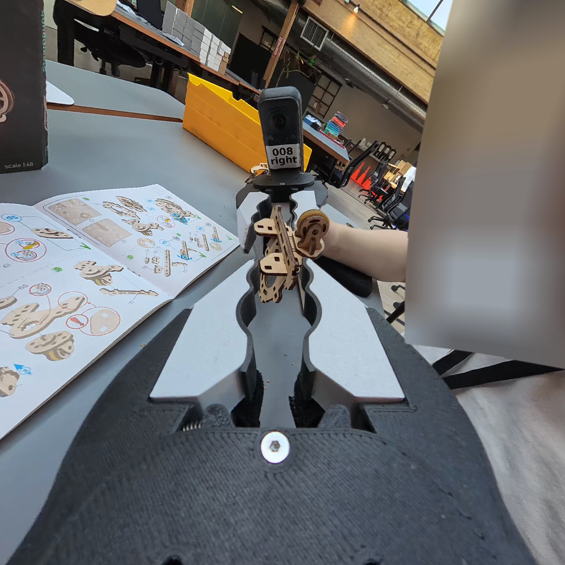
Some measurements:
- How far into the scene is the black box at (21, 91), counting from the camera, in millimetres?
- Somewhere near 188 millimetres.
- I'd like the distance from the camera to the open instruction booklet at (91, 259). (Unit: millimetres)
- The camera is 186 millimetres from the open instruction booklet at (91, 259).
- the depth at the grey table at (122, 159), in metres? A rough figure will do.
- Looks like 0.33 metres.
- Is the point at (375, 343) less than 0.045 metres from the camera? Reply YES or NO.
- NO
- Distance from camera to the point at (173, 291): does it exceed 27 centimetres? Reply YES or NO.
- NO
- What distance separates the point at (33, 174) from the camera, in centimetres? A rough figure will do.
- The depth is 23 centimetres.
